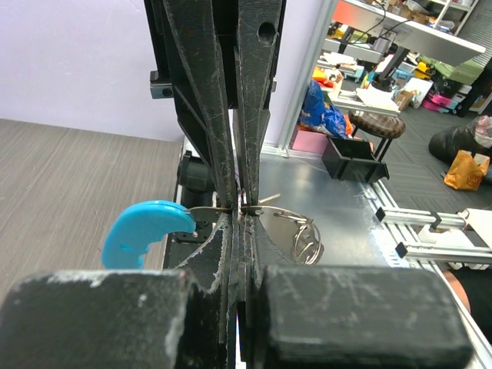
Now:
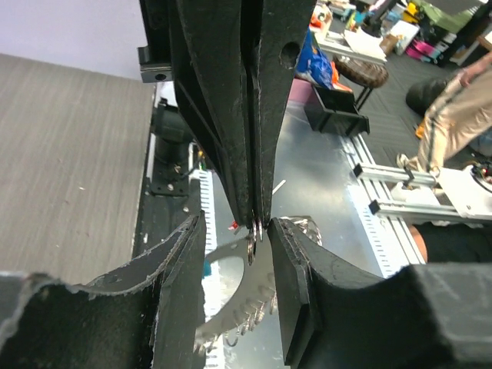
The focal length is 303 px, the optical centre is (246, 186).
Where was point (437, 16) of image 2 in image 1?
[448, 71]
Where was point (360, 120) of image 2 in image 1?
[377, 165]
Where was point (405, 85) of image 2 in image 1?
[426, 136]
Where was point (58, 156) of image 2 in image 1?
[94, 208]
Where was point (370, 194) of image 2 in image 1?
[395, 238]
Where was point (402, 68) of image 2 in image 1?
[421, 120]
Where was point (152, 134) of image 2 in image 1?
[179, 186]
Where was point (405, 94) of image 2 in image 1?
[427, 144]
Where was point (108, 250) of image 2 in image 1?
hidden
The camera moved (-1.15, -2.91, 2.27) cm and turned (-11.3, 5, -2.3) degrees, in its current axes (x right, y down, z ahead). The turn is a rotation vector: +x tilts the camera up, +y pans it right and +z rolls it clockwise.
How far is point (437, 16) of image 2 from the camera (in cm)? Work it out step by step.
In image 1: (448, 71)
Lens distortion: small
Without the rotation = (448, 71) rotated by (11.3, -5, 2.3) degrees = (434, 14)
Shift in x = 434 − 437 = -3 px, too small to triangulate
Depth by eye ≈ 372.7 cm
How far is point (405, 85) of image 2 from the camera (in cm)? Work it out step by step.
In image 1: (426, 136)
Lens distortion: small
Without the rotation = (426, 136) rotated by (11.3, -5, 2.3) degrees = (403, 83)
Shift in x = 403 − 405 = -2 px, too small to triangulate
Depth by eye ≈ 341.0 cm
